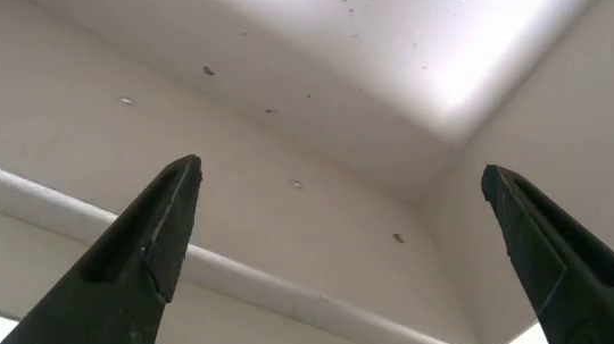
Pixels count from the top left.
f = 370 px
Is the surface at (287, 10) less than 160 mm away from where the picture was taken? No
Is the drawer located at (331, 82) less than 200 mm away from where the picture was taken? No
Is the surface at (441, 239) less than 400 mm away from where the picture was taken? Yes
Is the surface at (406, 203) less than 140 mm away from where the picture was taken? No
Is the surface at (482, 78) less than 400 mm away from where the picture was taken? Yes
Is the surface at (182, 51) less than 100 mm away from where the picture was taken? No
